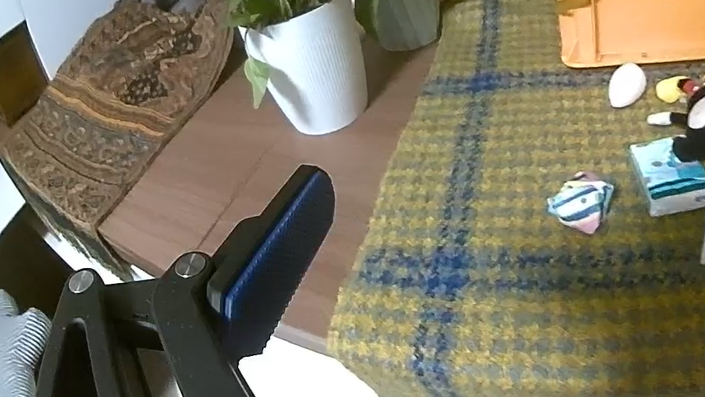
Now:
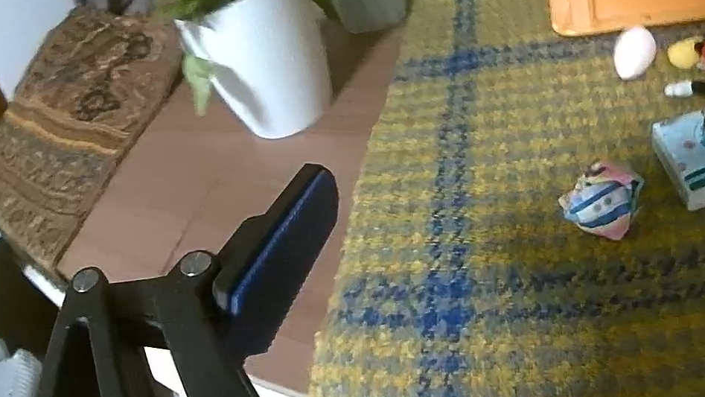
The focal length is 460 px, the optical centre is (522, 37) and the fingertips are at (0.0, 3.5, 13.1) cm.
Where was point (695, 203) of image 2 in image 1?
[657, 211]
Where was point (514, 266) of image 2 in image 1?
[504, 247]
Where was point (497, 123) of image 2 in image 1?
[506, 136]
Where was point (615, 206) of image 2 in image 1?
[588, 205]
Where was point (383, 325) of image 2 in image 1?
[395, 285]
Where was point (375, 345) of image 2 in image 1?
[387, 299]
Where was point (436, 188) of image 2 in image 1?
[450, 184]
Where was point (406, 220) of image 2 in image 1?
[422, 207]
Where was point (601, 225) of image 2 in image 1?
[576, 220]
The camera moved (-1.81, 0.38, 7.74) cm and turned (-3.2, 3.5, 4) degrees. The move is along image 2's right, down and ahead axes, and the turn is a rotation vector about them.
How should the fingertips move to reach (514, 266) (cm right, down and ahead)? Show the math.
Same point in image 1: (504, 247)
Lens distortion: large, but it mostly cancels out here
With the camera's turn undone = (504, 247) rotated by (3.2, -3.5, -4) degrees = (490, 219)
Shift in y = 219 - 266 = -47 px
Pixels from centre = 219 - 37 = 182 px
Depth = (focal length * move down - pixels from centre * move ahead) / shift = (460 * 0.38 - 182 * 7.74) / (-47) = (174.8 - 1408.68) / (-47) = -1233.88 / (-47) = 26.3 cm
Right of the camera ≈ -0.5 cm
Down from the camera ≈ 14.3 cm
From the fingertips = (right, down, depth) - fingertips = (-0.5, 14.3, 26.3) - (0.0, 3.5, 13.1) = (-0.5, 10.8, 13.2) cm
Would closing now pinch that exact spot? no
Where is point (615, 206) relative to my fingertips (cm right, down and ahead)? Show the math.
Same point in image 1: (588, 205)
Lens distortion: small
With the camera's turn undone = (588, 205) rotated by (3.2, -3.5, -4) degrees = (569, 171)
Shift in x = 569 - 615 = -46 px
Pixels from centre = 569 - 522 = 47 px
Depth = (focal length * move right - pixels from centre * move ahead) / shift = (460 * (-1.81) - 47 * 7.74) / (-46) = (-832.6 - 363.78) / (-46) = -1196.38 / (-46) = 26.0 cm
Right of the camera ≈ 5.6 cm
Down from the camera ≈ 10.3 cm
From the fingertips = (right, down, depth) - fingertips = (5.6, 10.3, 26.0) - (0.0, 3.5, 13.1) = (5.6, 6.8, 12.9) cm
Would closing now pinch that exact spot? no
